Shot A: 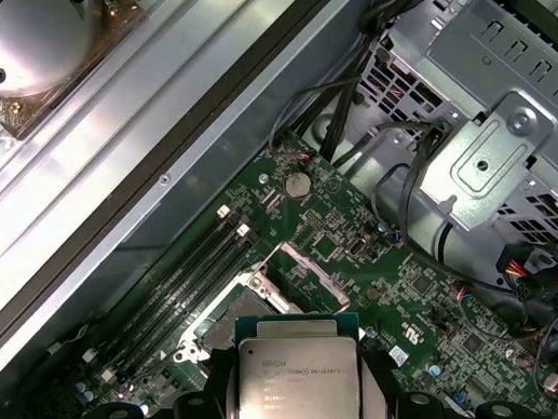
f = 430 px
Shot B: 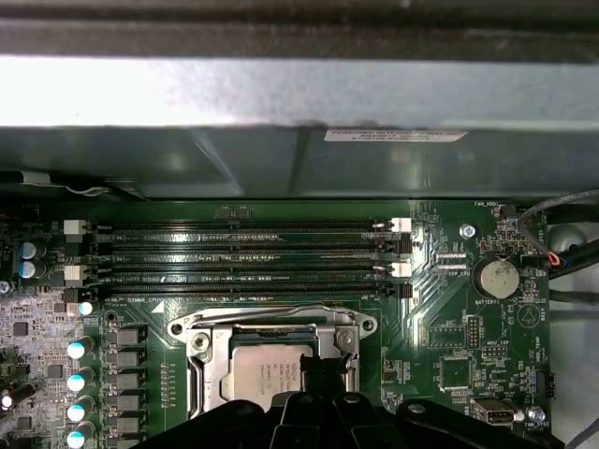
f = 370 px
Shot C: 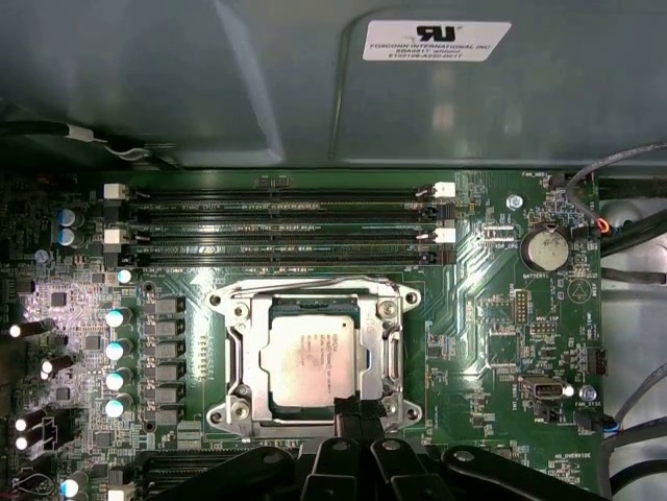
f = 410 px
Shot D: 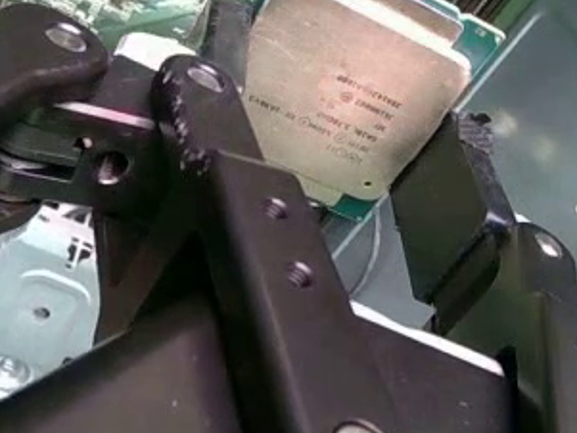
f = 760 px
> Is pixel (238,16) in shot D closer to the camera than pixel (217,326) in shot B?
yes
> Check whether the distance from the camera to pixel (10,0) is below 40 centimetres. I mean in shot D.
yes
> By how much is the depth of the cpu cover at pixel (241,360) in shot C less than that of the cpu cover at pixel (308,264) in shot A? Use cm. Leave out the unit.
12.3
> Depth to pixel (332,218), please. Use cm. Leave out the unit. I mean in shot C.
19.8
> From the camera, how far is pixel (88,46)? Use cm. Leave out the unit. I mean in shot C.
9.8
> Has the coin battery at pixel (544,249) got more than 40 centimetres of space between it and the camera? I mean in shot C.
no
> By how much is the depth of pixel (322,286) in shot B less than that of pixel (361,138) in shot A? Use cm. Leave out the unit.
17.4
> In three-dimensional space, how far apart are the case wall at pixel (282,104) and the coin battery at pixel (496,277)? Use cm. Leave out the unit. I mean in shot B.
18.2
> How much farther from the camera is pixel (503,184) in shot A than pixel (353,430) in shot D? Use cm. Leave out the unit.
18.8
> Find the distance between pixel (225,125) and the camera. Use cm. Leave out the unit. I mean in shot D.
10.2
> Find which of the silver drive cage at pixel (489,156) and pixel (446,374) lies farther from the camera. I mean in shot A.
pixel (446,374)
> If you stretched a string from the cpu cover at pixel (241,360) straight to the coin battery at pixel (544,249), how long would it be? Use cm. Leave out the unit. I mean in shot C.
15.3
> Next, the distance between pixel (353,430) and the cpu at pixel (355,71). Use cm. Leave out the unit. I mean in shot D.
8.8
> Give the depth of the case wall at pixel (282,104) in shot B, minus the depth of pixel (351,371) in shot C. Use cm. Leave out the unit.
-15.5
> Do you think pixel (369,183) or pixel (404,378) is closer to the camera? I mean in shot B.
pixel (369,183)
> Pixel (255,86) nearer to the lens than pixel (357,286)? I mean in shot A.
yes
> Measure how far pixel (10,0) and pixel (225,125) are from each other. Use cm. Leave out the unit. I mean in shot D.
22.9
